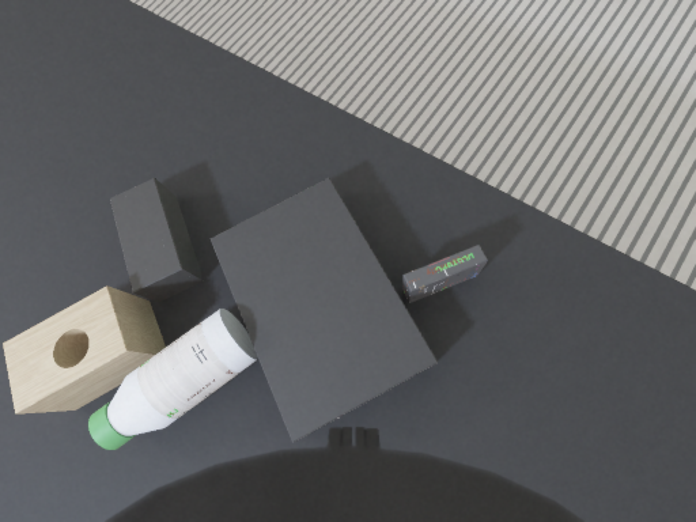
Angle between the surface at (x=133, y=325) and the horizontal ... 90°
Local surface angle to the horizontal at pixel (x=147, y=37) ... 0°
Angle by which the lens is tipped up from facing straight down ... 21°
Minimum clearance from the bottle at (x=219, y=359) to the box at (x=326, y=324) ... 0.5 centimeters
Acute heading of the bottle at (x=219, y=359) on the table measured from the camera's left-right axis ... 36°
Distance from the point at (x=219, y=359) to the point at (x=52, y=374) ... 11.4 centimeters
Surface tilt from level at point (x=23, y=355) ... 0°
